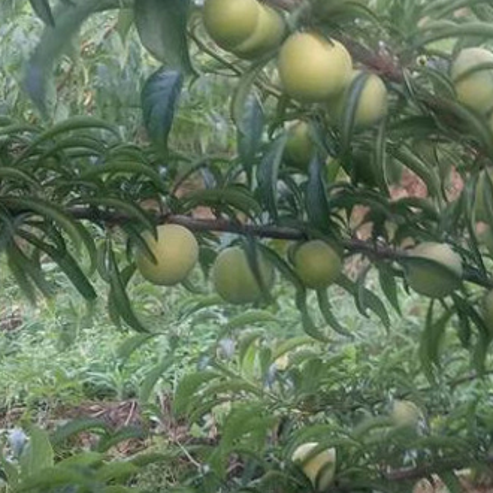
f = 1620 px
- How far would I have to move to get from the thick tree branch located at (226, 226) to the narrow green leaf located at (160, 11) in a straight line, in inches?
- 9.4 inches
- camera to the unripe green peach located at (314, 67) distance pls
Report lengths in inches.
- 41.3 inches
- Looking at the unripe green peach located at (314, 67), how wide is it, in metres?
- 0.048 metres
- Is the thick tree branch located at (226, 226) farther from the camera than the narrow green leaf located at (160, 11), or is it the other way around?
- the thick tree branch
